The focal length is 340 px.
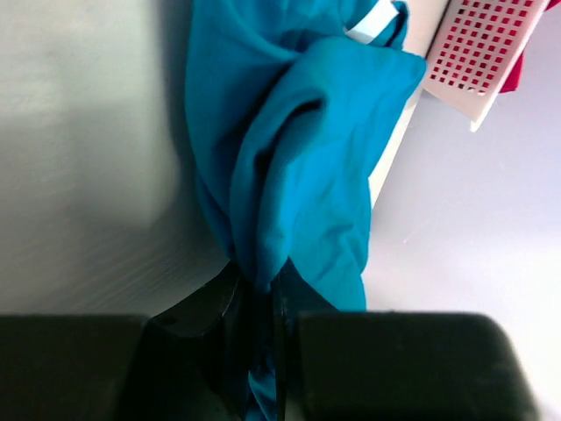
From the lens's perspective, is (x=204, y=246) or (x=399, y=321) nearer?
(x=399, y=321)

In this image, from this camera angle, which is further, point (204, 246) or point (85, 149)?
point (204, 246)

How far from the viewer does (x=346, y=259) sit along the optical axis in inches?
9.03

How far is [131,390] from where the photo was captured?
3.6 cm

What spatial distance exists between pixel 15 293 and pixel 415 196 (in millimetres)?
824

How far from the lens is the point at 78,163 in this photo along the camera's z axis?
0.223 ft

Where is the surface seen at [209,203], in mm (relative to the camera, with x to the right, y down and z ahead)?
(-23, -4, 119)

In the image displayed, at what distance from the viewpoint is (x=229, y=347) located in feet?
0.260

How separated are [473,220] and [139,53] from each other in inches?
32.89

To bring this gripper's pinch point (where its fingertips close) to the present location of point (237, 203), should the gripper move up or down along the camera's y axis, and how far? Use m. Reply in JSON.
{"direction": "up", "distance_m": 0.021}

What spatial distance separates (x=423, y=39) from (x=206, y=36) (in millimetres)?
431

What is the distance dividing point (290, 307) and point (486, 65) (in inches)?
19.16

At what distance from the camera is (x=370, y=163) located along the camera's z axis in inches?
9.15

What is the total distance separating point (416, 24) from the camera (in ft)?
1.164

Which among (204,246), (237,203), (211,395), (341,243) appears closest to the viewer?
(211,395)

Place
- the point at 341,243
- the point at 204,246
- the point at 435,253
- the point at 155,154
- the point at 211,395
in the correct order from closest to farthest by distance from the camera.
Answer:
the point at 211,395 → the point at 155,154 → the point at 204,246 → the point at 341,243 → the point at 435,253

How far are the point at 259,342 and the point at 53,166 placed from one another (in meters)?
0.080

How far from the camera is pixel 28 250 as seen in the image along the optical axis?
0.217 ft

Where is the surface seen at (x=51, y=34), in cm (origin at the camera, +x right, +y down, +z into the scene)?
(-3.5, -2.9, 5.3)

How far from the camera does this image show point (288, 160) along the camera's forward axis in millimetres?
114

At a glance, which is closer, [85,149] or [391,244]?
[85,149]

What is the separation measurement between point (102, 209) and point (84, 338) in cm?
5.3

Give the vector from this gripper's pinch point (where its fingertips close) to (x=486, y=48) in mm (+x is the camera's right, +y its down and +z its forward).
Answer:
(270, -228, 277)

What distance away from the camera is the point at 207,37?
9.0 cm

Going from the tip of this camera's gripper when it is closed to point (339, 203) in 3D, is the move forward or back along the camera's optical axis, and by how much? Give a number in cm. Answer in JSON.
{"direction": "forward", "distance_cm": 6.8}

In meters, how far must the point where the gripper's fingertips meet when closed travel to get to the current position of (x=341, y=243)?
0.090

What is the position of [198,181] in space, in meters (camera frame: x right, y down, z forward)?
(-0.025, -0.011, 0.111)
